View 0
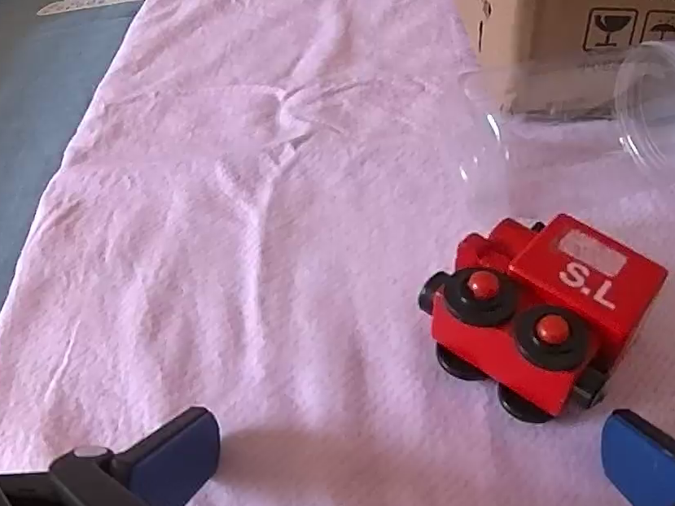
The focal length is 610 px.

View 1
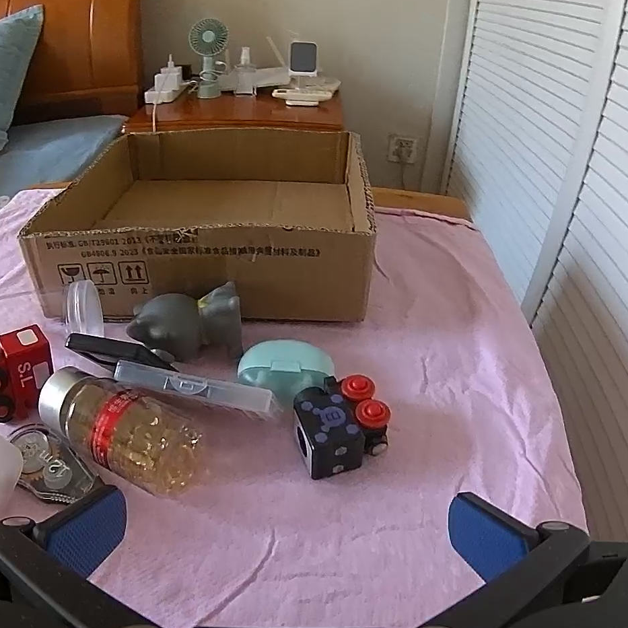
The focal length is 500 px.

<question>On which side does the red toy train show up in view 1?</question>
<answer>left</answer>
